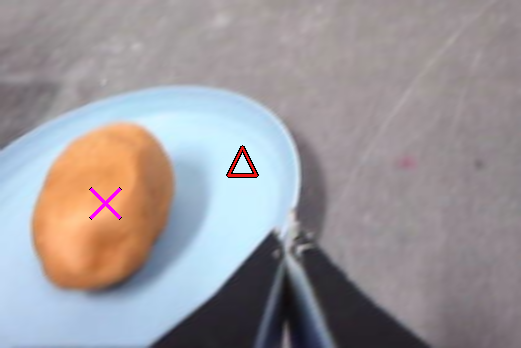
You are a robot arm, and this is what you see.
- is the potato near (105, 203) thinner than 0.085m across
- yes
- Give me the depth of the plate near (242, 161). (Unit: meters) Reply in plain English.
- Looks like 0.325m.
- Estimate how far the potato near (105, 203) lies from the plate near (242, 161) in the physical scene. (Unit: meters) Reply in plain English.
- Close to 0.097m.
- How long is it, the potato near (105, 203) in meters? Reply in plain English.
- 0.088m, roughly.
